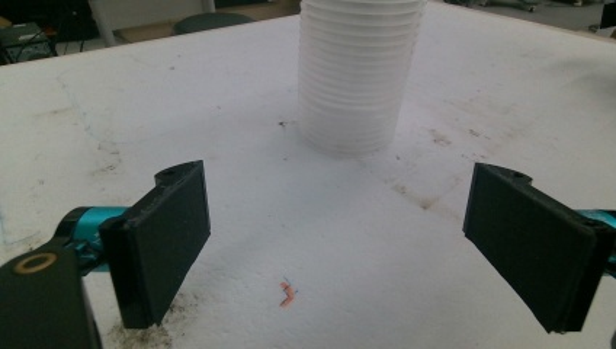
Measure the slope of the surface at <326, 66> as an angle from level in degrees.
88

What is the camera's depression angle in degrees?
40

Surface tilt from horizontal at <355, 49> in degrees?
88

